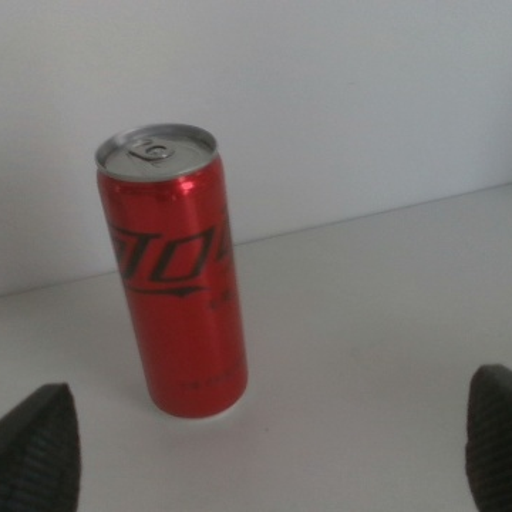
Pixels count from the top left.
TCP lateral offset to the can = left 0.042 m
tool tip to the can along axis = 0.160 m
